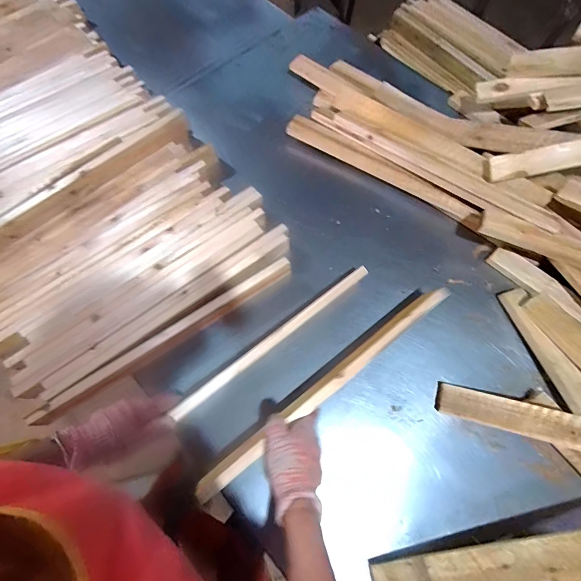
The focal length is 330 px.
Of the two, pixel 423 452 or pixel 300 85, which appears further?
pixel 300 85

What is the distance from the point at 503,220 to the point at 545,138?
0.202 meters

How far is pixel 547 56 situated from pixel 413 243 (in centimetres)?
49.6

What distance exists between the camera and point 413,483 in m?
0.548

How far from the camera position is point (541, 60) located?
2.333 ft

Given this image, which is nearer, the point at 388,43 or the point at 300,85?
the point at 300,85

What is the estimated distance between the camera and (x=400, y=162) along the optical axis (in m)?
0.731

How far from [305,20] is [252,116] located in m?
0.421

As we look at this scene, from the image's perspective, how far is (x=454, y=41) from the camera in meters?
1.153

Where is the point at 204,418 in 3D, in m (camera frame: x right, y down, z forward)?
(-0.147, 0.219, 0.557)

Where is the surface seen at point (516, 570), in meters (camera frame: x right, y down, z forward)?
(0.322, 0.399, 0.465)

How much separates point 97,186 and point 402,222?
0.645 metres

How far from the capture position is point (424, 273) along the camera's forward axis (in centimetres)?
68.7

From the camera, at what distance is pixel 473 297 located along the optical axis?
0.661 metres

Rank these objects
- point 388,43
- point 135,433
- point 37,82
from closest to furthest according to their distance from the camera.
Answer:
point 135,433, point 37,82, point 388,43

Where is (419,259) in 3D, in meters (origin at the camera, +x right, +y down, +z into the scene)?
(0.277, -0.067, 0.702)

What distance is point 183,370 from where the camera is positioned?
23.09 inches

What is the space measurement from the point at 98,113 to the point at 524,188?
93.6 centimetres

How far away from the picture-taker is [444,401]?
1.863 feet

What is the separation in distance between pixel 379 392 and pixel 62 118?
2.979ft

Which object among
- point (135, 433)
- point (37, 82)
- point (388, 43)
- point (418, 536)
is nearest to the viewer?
point (135, 433)

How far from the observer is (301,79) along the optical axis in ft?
2.822

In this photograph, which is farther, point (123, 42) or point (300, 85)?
point (123, 42)
